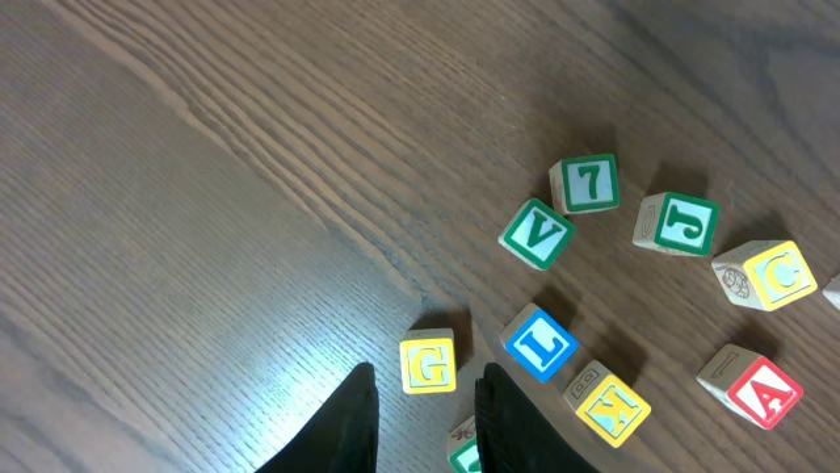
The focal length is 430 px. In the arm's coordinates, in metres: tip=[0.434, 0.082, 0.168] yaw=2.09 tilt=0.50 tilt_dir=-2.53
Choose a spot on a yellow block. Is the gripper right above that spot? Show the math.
Yellow block: at (777, 268)
Spot straight below the gripper: (435, 303)
Gap right in the picture ≈ 0.185 m
Gap up in the picture ≈ 0.025 m
Picture right, in the arm's axes = (cos(yaw), sin(yaw)) = (cos(2.09), sin(2.09)) = (-0.496, 0.868)
Picture up, in the arm's axes = (-sin(yaw), cos(yaw)) = (-0.868, -0.496)
Move = gap right * picture right + gap up * picture up = 0.185 * (-0.496, 0.868) + 0.025 * (-0.868, -0.496) = (-0.113, 0.148) m
Goal = tip + move = (0.434, 0.082) + (-0.113, 0.148) = (0.321, 0.230) m
Distance to move = sqrt((-0.113)^2 + 0.148^2) = 0.186 m
Lined up (within 0.02 m)? 0.186 >= 0.02, so no
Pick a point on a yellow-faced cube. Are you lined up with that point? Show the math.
Yellow-faced cube: at (427, 346)
Spot straight below the gripper: (435, 303)
Gap right in the picture ≈ -0.004 m
Gap up in the picture ≈ -0.021 m
Picture right, in the arm's axes = (cos(yaw), sin(yaw)) = (cos(2.09), sin(2.09)) = (-0.496, 0.868)
Picture up, in the arm's axes = (-sin(yaw), cos(yaw)) = (-0.868, -0.496)
Move = gap right * picture right + gap up * picture up = -0.004 * (-0.496, 0.868) + (-0.021) * (-0.868, -0.496) = (0.020, 0.007) m
Goal = tip + move = (0.434, 0.082) + (0.020, 0.007) = (0.454, 0.089) m
Distance to move = sqrt(0.020^2 + 0.007^2) = 0.021 m
Lined up (within 0.02 m)? 0.021 >= 0.02, so no
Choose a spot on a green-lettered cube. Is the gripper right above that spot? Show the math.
Green-lettered cube: at (538, 234)
Spot straight below the gripper: (435, 303)
Gap right in the picture ≈ 0.058 m
Gap up in the picture ≈ 0.043 m
Picture right, in the arm's axes = (cos(yaw), sin(yaw)) = (cos(2.09), sin(2.09)) = (-0.496, 0.868)
Picture up, in the arm's axes = (-sin(yaw), cos(yaw)) = (-0.868, -0.496)
Move = gap right * picture right + gap up * picture up = 0.058 * (-0.496, 0.868) + 0.043 * (-0.868, -0.496) = (-0.066, 0.029) m
Goal = tip + move = (0.434, 0.082) + (-0.066, 0.029) = (0.368, 0.111) m
Distance to move = sqrt((-0.066)^2 + 0.029^2) = 0.072 m
Lined up (within 0.02 m)? 0.072 >= 0.02, so no
